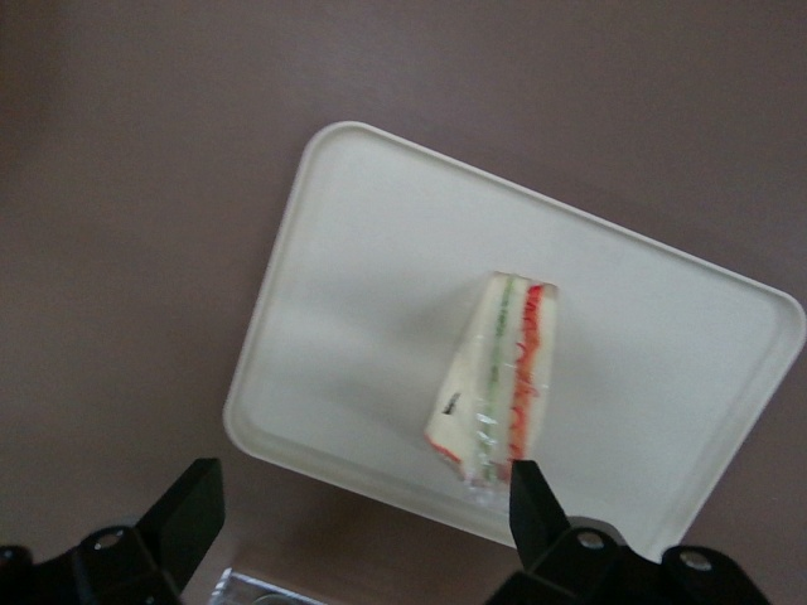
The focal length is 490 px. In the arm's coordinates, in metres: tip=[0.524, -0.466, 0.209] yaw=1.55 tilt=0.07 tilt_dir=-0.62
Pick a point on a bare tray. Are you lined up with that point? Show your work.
Bare tray: at (365, 315)
Where the gripper would land: (399, 318)
Offset right in the picture ≈ -0.025 m
Offset up in the picture ≈ 0.001 m
Picture right, in the arm's axes = (cos(yaw), sin(yaw)) = (cos(1.55), sin(1.55)) = (0.021, 1.000)
Picture up, in the arm's axes = (-sin(yaw), cos(yaw)) = (-1.000, 0.021)
Move = offset right * picture right + offset up * picture up = -0.025 * (0.021, 1.000) + 0.001 * (-1.000, 0.021) = (-0.002, -0.025) m
Target = tip + move = (0.524, -0.466) + (-0.002, -0.025) = (0.522, -0.491) m
Length of the move = sqrt((-0.002)^2 + (-0.025)^2) = 0.025 m
Lined up (within 0.02 m)? 0.025 >= 0.02, so no
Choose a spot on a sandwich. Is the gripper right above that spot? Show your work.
Sandwich: at (498, 378)
Where the gripper would land: (399, 318)
Offset right in the picture ≈ 0.067 m
Offset up in the picture ≈ -0.028 m
Picture right, in the arm's axes = (cos(yaw), sin(yaw)) = (cos(1.55), sin(1.55)) = (0.021, 1.000)
Picture up, in the arm's axes = (-sin(yaw), cos(yaw)) = (-1.000, 0.021)
Move = offset right * picture right + offset up * picture up = 0.067 * (0.021, 1.000) + (-0.028) * (-1.000, 0.021) = (0.029, 0.066) m
Target = tip + move = (0.524, -0.466) + (0.029, 0.066) = (0.553, -0.400) m
Length of the move = sqrt(0.029^2 + 0.066^2) = 0.072 m
Lined up (within 0.02 m)? 0.072 >= 0.02, so no
